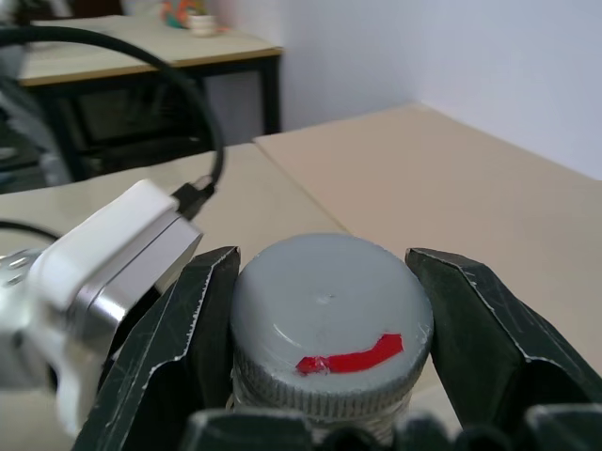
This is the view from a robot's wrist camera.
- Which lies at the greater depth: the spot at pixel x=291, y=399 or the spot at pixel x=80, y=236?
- the spot at pixel x=80, y=236
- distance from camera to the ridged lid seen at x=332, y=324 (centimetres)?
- 7.6 cm
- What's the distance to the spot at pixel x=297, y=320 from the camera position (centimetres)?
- 7.7 cm
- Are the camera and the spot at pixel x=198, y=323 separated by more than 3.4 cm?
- yes
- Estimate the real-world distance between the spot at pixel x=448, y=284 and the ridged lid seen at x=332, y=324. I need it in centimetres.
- 2.6 cm
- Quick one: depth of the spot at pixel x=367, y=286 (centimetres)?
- 8.5 cm
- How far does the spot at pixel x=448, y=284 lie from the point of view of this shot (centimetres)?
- 7.7 cm
